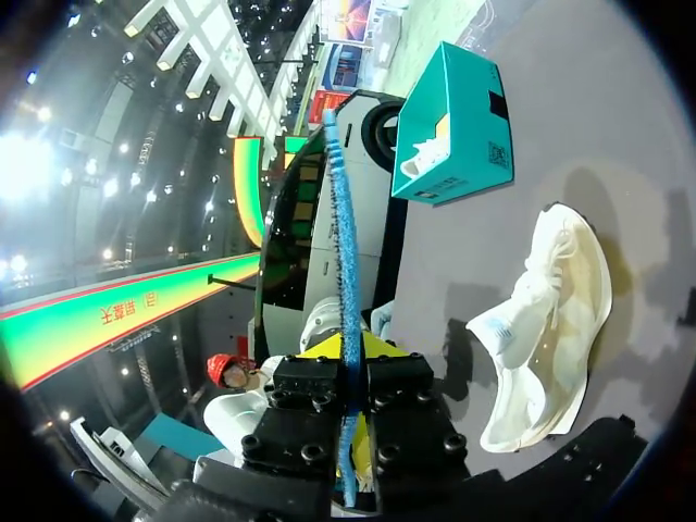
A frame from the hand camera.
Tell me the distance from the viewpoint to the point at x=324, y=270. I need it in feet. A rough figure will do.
8 feet

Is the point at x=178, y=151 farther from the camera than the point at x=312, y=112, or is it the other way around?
The point at x=312, y=112

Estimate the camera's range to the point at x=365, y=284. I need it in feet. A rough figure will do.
9 feet

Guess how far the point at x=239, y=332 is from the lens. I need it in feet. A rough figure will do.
19 feet

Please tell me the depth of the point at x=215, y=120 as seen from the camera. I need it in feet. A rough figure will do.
17 feet

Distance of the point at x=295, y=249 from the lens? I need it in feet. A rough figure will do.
9 feet

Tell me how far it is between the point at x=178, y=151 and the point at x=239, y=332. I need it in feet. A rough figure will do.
17 feet

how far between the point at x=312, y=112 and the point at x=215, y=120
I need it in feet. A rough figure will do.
10 feet

